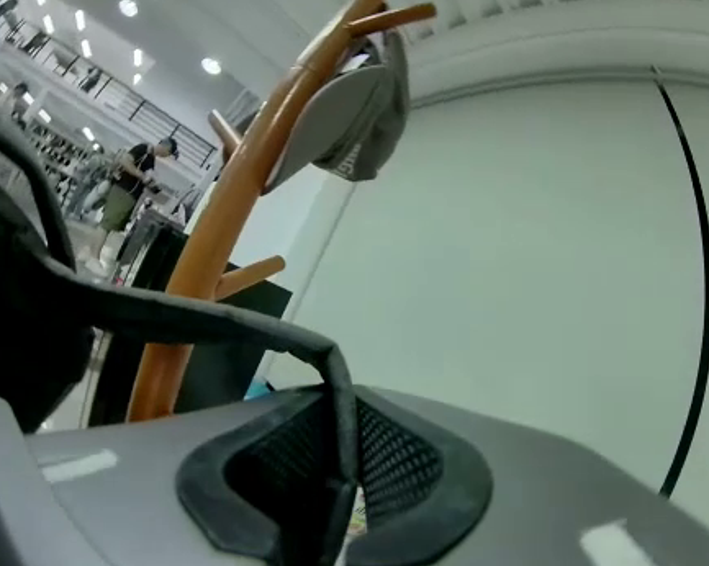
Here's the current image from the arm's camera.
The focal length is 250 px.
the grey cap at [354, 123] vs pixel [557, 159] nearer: the grey cap at [354, 123]
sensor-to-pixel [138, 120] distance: 4.4 metres
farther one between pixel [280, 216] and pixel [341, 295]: pixel [280, 216]
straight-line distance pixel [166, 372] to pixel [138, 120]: 8.2 metres
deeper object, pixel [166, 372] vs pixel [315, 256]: pixel [315, 256]
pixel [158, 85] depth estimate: 4.1 metres
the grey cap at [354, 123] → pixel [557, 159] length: 1.1 metres
